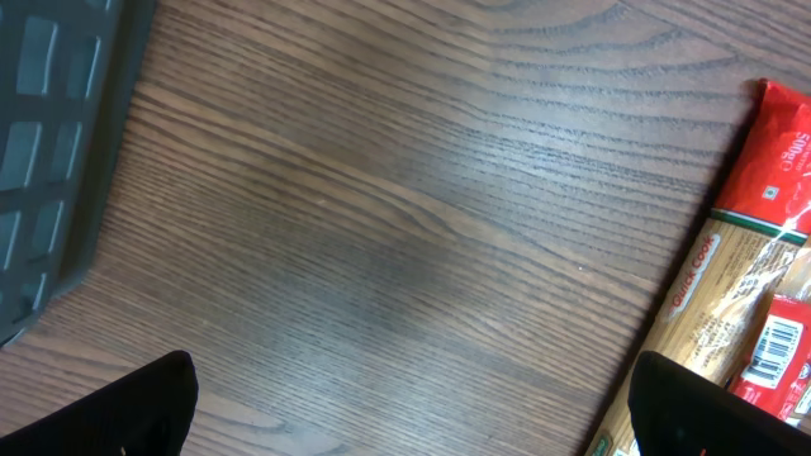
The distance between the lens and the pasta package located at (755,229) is 0.193 m.
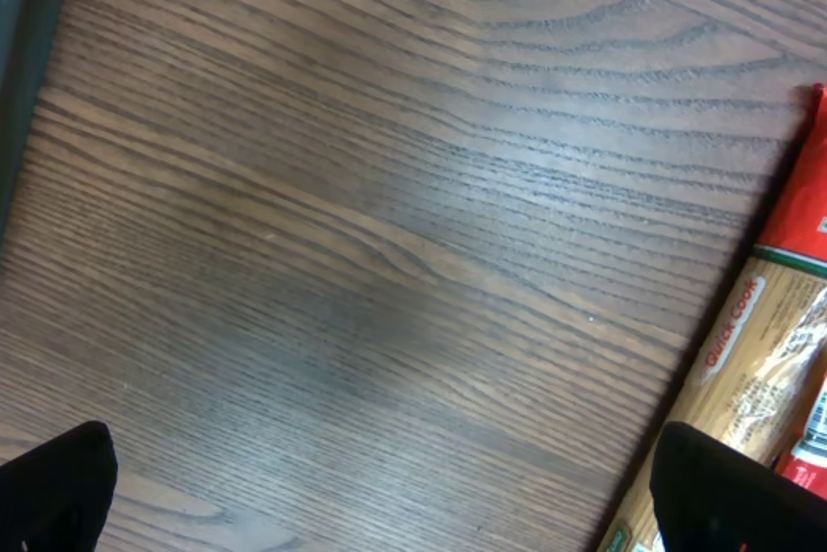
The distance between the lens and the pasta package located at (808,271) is 0.193 m.
